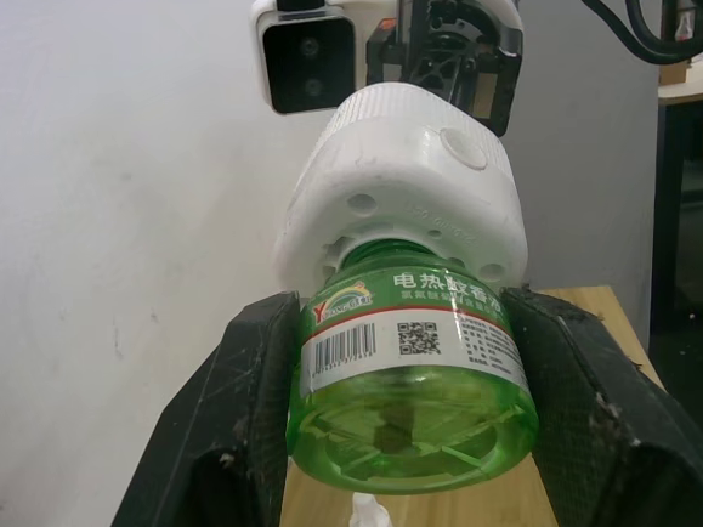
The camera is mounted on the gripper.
(1) Distance of the point at (140,251) relative to the green liquid bottle at (413,364), in inches? Digits only.
Solution: 12.9
(2) At what distance from the camera does the green liquid bottle at (413,364) appear, in inches? Digits only.
Solution: 2.7
(3) If I'm looking through this camera, how far away is the point at (340,216), in inches? Digits only.
Solution: 3.6
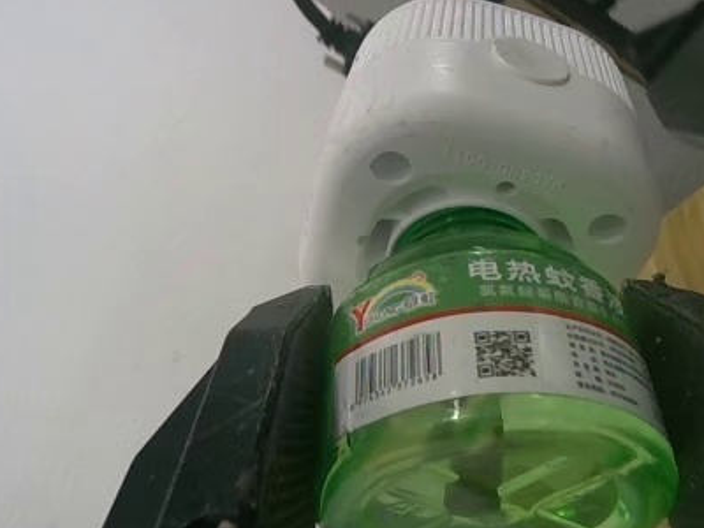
(4) Distance of the point at (678,500) relative to the point at (546,405), in inches? Digits only.
Solution: 1.0
(5) At what distance from the camera does the point at (641,382) appear, in inches? Digits only.
Solution: 2.9
(6) If I'm looking through this camera, how far away is the point at (344,125), in inches? Digits only.
Solution: 4.1
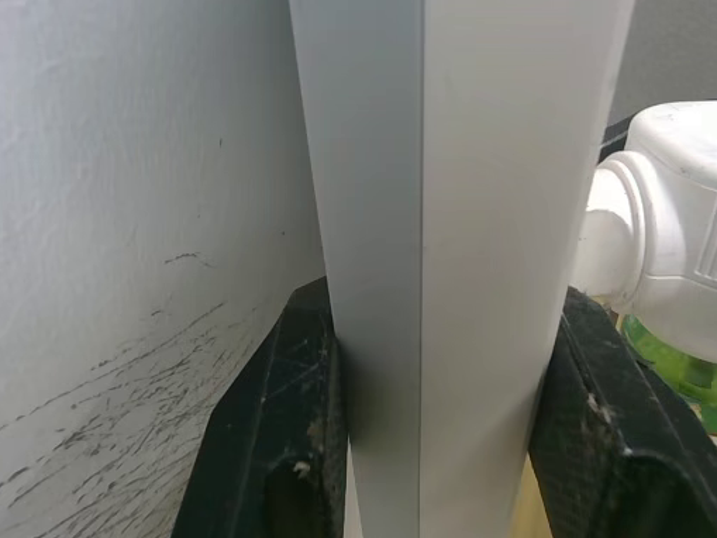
(7) Distance of the point at (154,283) relative to the strip at (469,190), in inches? Digits only.
Solution: 2.4
(8) At what distance from the camera does the point at (154,283) appear, in inches? Digits only.
Solution: 3.7
(9) If I'm looking through this camera, how far away is the strip at (469,190), in inches? Digits only.
Solution: 2.2
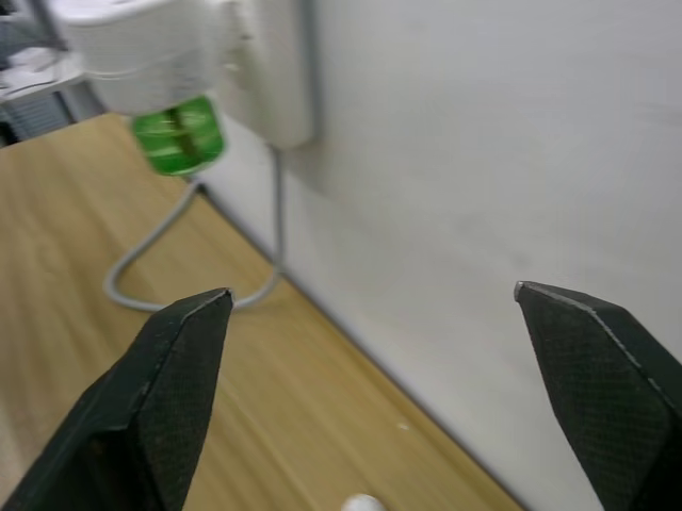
(10) Distance of the point at (130,205) relative to the point at (32,361), in inches? Digits only.
Solution: 8.2
(11) At what distance from the camera does the point at (156,495) appear, in inches? Digits only.
Solution: 2.4
(12) If I'm looking through this camera, how far away is the point at (257,428), in inches? Digits only.
Solution: 12.6
